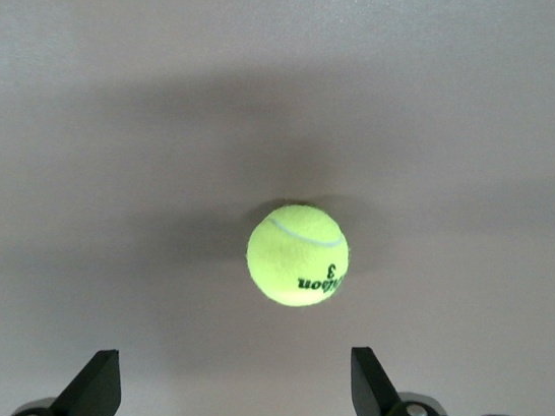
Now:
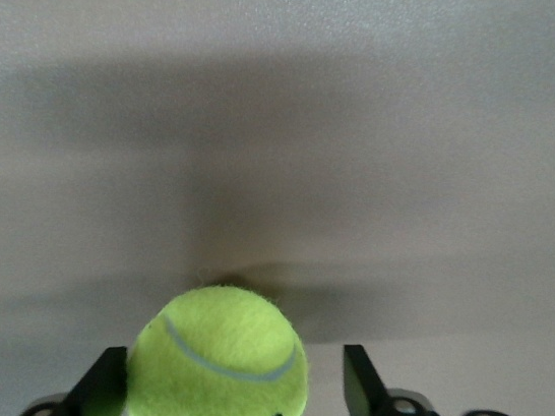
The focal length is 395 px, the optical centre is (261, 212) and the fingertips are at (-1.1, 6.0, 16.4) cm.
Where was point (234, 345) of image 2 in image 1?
[310, 228]
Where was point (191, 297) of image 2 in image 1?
[284, 208]
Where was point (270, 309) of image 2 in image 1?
[327, 215]
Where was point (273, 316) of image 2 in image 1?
[329, 218]
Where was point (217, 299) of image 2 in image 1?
[298, 208]
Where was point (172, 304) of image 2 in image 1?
[273, 212]
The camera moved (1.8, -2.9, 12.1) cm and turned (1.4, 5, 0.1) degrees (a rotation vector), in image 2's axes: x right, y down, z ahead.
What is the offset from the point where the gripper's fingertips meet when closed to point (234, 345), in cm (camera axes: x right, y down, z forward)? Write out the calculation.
In image 1: (310, 228)
Lens distortion: small
Corrected for the turn = (310, 228) rotated by (-1.4, -5, -0.1) degrees = (275, 237)
Shift in y = 237 - 345 = -108 px
Pixels from centre = 237 - 212 = 25 px
Depth = (focal length * move down - pixels from centre * move ahead) / shift = (395 * (-2.9) - 25 * 12.1) / (-108) = (-1145.5 - 302.5) / (-108) = -1448 / (-108) = 13.4 cm
Right of the camera = (x - centre x) * depth / focal length = (234 - 261) * 13.4 / 395 = -0.9 cm
Down from the camera = (y - centre y) * depth / focal length = (345 - 212) * 13.4 / 395 = 4.5 cm
From the fingertips = (right, down, depth) - fingertips = (-0.9, 4.5, 13.4) - (-1.1, 6.0, 16.4) = (0.2, -1.5, -3.0) cm
Between the fingers? maybe
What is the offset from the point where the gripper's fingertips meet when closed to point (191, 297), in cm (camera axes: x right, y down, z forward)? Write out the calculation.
In image 1: (284, 208)
Lens distortion: small
Corrected for the turn = (284, 208) rotated by (-1.4, -5, -0.1) degrees = (250, 218)
Shift in y = 218 - 297 = -79 px
Pixels from centre = 218 - 212 = 6 px
Depth = (focal length * move down - pixels from centre * move ahead) / shift = (395 * (-2.9) - 6 * 12.1) / (-79) = (-1145.5 - 72.6) / (-79) = -1218.1 / (-79) = 15.4 cm
Right of the camera = (x - centre x) * depth / focal length = (191 - 261) * 15.4 / 395 = -2.7 cm
Down from the camera = (y - centre y) * depth / focal length = (297 - 212) * 15.4 / 395 = 3.3 cm
From the fingertips = (right, down, depth) - fingertips = (-2.7, 3.3, 15.4) - (-1.1, 6.0, 16.4) = (-1.6, -2.7, -1.0) cm
Between the fingers? no
